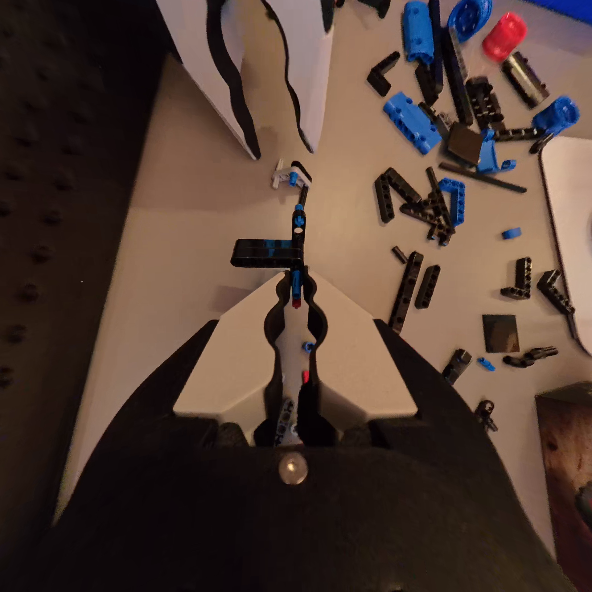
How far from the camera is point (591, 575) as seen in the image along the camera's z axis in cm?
17.5

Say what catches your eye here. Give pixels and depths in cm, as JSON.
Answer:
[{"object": "small grey sub-assembly", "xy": [289, 178], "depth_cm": 17.9}, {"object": "dark mat", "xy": [64, 192], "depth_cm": 14.3}, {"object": "red cylinder", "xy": [504, 35], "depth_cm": 24.1}, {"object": "black L-shaped beam assembly", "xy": [272, 253], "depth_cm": 13.3}, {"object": "black square tile", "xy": [499, 333], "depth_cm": 21.2}]

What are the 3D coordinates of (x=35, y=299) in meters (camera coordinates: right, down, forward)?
(-0.139, 0.002, 0.133)

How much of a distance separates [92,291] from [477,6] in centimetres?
39.5

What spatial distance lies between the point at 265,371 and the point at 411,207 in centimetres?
19.9

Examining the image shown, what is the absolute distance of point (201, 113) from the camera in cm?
18.6

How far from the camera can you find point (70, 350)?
13.8cm

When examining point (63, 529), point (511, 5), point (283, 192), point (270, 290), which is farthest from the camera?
point (511, 5)

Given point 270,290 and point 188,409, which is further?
point 270,290

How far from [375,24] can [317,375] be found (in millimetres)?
328

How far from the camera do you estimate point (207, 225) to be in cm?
17.6

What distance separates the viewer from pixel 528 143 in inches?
9.99

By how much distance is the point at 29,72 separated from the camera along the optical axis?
14.7 cm

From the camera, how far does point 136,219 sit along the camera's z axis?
16.7cm

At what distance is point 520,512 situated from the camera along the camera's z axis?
0.047m

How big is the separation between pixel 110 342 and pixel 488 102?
0.385 metres

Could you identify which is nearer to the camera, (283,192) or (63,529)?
(63,529)

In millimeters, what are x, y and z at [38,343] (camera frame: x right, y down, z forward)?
(-135, 25, 131)
